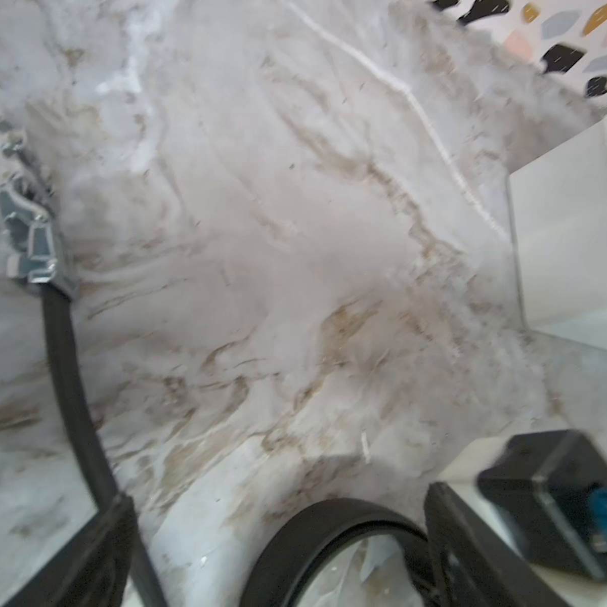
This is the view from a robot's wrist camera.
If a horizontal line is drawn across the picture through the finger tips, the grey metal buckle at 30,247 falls above it.
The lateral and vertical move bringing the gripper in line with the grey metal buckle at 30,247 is 9.9 cm to the left and 4.8 cm up.
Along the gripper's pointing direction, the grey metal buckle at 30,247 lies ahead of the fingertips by 7.7 cm.
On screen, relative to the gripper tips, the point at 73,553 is lower.
